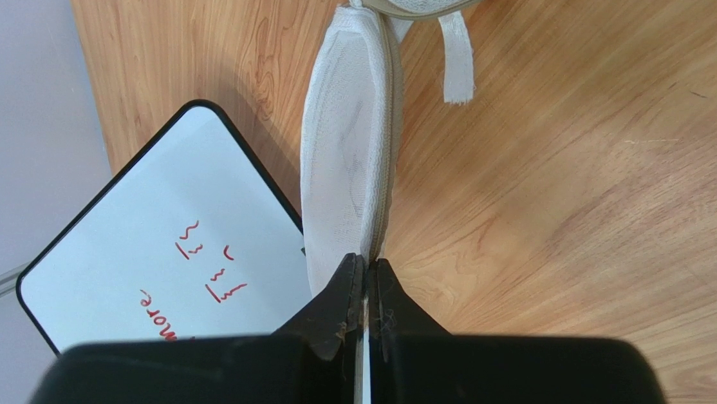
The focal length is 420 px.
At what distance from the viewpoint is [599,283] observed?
7.51 inches

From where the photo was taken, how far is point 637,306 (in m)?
0.183

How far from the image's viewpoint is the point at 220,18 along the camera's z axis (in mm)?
309

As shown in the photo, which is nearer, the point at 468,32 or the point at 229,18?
the point at 468,32

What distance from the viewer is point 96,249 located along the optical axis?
1.231 feet

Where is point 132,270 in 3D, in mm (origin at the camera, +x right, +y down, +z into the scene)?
(-199, 60, 367)

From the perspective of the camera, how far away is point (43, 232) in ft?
2.709

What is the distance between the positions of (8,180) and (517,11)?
0.800 m

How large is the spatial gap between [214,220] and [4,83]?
0.434 meters

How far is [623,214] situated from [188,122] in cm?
29.8

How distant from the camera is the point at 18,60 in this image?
1.760 ft

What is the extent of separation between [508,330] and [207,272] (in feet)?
0.777

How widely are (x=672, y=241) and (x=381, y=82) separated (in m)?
0.132

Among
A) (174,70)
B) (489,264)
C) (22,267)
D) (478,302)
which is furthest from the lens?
(22,267)

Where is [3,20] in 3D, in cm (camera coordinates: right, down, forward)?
(-40.9, -20.9, 49.2)

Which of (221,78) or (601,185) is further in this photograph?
(221,78)

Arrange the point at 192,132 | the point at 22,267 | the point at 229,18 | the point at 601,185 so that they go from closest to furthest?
the point at 601,185 → the point at 229,18 → the point at 192,132 → the point at 22,267

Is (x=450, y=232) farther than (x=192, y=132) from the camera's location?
No

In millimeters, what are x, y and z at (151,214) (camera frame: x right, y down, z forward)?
(-174, 10, 352)

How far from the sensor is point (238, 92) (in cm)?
33.8

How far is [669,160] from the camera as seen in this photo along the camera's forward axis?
0.148 metres

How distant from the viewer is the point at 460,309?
0.270m

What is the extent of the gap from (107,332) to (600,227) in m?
0.413
